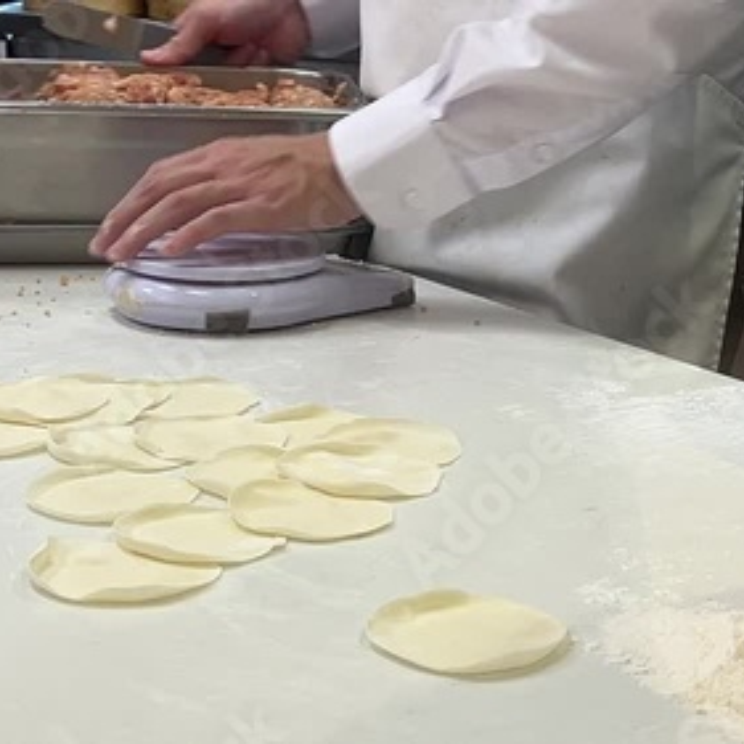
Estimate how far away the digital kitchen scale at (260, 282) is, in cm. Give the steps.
Opposite edges: (112, 309), (410, 276)
True size ≈ 23.9 cm
Apparent size = √((410 − 112)² + (309 − 276)²) = 300 px
Focal length ≈ 1630 px
Depth = focal length × true size ÷ apparent size = 1630 × 23.9 ÷ 300 = 129.9 cm
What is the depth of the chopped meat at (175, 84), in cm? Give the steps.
Opposite edges: (44, 82), (344, 90)
True size ≈ 29.7 cm
Apparent size = √((344 − 44)² + (90 − 82)²) = 300 px
Depth = focal length × true size ÷ apparent size = 1630 × 29.7 ÷ 300 = 161.4 cm
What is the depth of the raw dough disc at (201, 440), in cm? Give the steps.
Opposite edges: (135, 440), (287, 435)
True size ≈ 9.6 cm
Apparent size = √((287 − 135)² + (440 − 435)²) = 152 px
Depth = focal length × true size ÷ apparent size = 1630 × 9.6 ÷ 152 = 102.9 cm
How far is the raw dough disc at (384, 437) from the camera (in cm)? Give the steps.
Opposite edges: (335, 427), (461, 453)
True size ≈ 8.1 cm
Apparent size = √((461 − 335)² + (453 − 427)²) = 129 px
Depth = focal length × true size ÷ apparent size = 1630 × 8.1 ÷ 129 = 102.3 cm
